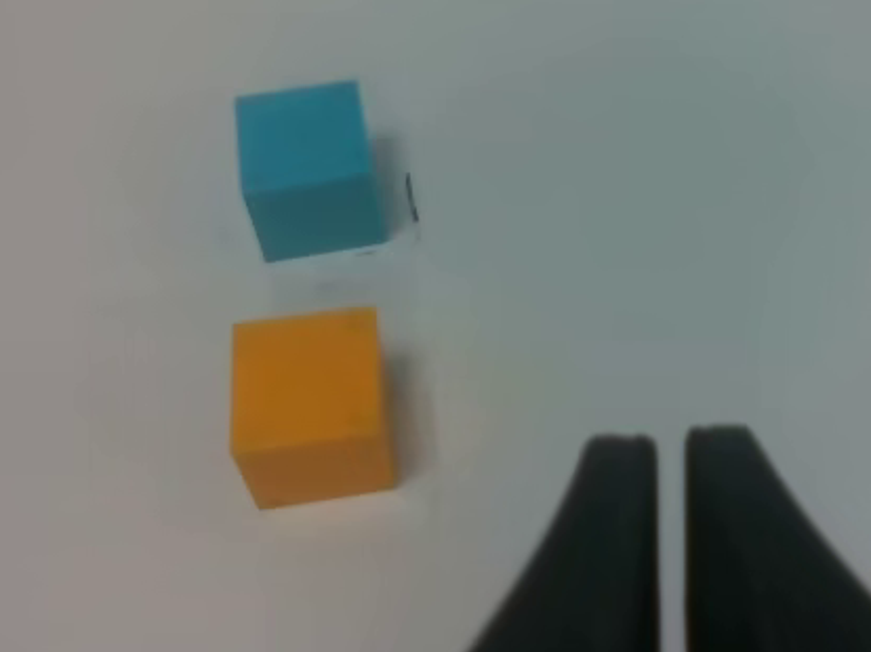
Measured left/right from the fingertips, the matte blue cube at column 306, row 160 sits 9 cm to the left.
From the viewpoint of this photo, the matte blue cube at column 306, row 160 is 40 cm away.
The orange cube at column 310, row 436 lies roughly 25 cm from the fingertips.
